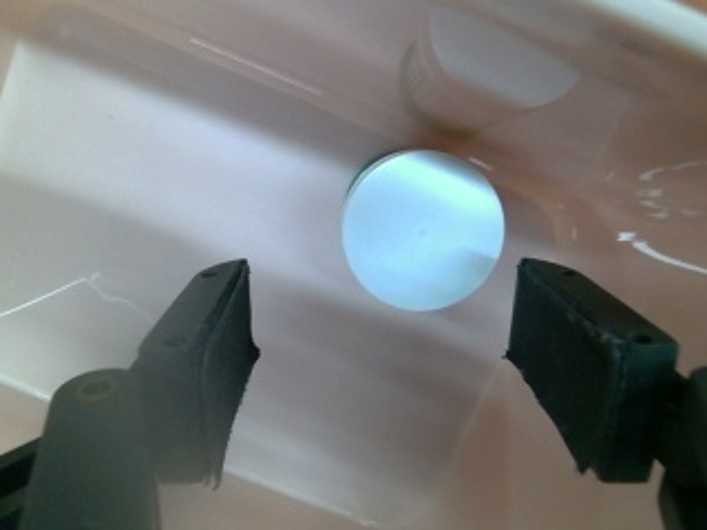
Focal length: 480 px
**Question:** distance camera the spot at pixel 321,500
Options: 19.5 centimeters | 10.0 centimeters
**Answer:** 19.5 centimeters

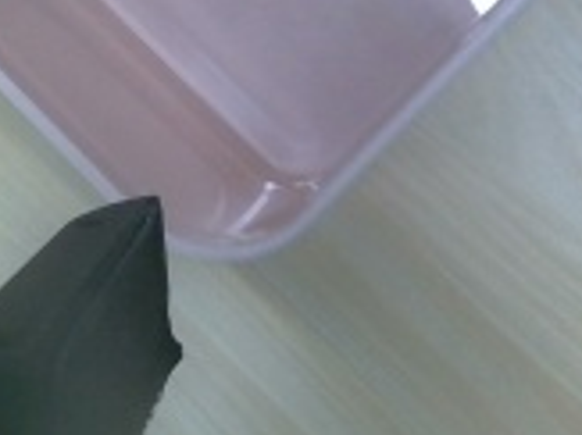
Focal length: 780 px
**Question:** distance camera the spot at pixel 448,162
Options: 72.2 centimeters | 27.6 centimeters | 17.1 centimeters | 44.7 centimeters
**Answer:** 27.6 centimeters

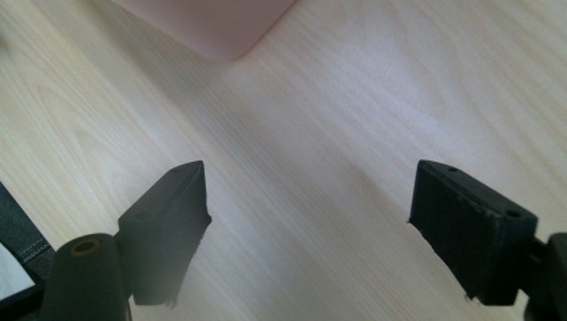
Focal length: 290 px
**Question:** distance camera the spot at pixel 203,98
Options: 31.3 centimeters | 101.5 centimeters | 56.3 centimeters | 17.4 centimeters
**Answer:** 17.4 centimeters

